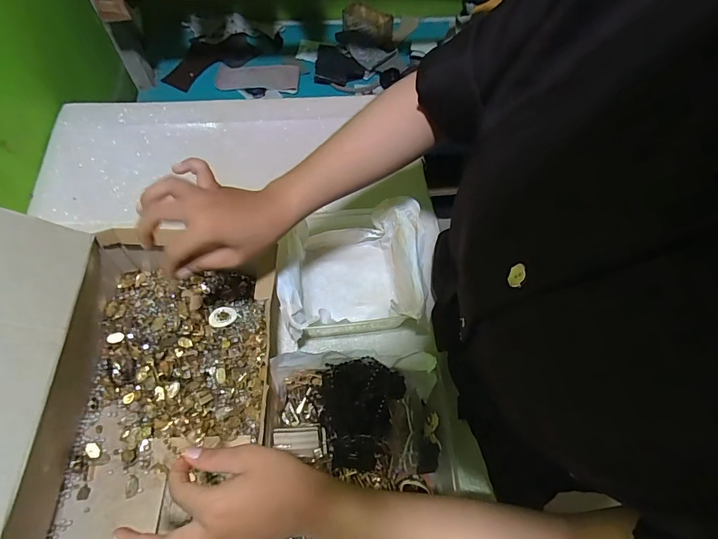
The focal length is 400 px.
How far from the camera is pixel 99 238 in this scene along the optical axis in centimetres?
45.5

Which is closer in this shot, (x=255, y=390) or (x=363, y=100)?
(x=255, y=390)

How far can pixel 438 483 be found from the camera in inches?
17.49

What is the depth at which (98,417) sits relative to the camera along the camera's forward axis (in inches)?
17.93

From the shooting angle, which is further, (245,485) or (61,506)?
(61,506)

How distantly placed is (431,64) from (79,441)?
0.54 meters

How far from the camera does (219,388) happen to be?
0.47 metres

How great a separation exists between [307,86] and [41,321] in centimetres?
74.4

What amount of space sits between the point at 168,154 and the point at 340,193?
41.0cm

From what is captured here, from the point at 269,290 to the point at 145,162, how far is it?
377 millimetres

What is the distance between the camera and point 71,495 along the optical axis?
41.8 cm

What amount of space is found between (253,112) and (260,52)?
412 mm

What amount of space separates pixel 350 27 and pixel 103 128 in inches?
25.37

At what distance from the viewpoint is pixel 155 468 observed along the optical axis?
432mm

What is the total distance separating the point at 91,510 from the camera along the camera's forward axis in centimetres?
41.3

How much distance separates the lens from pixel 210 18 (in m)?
0.98

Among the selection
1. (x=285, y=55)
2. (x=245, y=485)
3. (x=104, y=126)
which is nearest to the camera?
(x=245, y=485)

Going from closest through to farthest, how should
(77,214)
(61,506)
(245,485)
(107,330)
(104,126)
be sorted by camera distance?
(245,485) → (61,506) → (107,330) → (77,214) → (104,126)

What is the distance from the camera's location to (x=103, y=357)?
47.8 cm

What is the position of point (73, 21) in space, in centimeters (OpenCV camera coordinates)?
(-61.0, -53.1, 85.2)

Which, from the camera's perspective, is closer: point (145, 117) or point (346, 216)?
point (346, 216)

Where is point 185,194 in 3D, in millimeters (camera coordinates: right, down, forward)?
(-152, -65, 347)

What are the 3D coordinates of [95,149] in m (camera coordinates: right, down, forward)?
(-0.422, -0.192, 0.637)
